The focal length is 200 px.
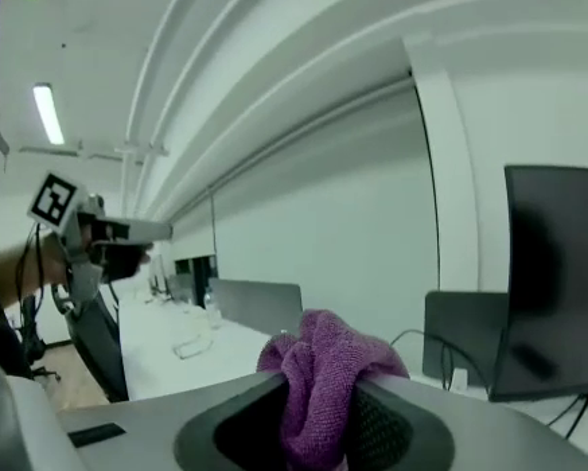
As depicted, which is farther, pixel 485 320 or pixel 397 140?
pixel 397 140

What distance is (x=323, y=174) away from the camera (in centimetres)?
97.8

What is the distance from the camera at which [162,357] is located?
0.678m

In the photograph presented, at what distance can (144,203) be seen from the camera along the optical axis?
2.861 m

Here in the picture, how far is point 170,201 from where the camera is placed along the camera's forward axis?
2.286 meters

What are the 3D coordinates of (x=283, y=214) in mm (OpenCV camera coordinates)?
(-62, -121, 1184)

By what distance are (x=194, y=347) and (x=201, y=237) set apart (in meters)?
1.511

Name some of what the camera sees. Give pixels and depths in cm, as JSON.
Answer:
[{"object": "cloth", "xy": [318, 392], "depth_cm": 7.3}]

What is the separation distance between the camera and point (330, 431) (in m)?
0.059

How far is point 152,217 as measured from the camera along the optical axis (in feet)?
10.416

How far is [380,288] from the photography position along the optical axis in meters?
0.764

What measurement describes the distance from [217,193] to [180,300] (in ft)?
3.426

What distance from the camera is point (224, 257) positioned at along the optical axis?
5.674ft

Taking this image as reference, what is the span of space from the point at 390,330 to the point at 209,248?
5.791 feet

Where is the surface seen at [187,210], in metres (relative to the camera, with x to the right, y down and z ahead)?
(-1.300, -0.324, 2.410)

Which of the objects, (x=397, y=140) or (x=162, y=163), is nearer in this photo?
(x=397, y=140)

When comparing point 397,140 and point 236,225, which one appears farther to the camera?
point 236,225

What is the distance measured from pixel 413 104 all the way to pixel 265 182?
0.916 m
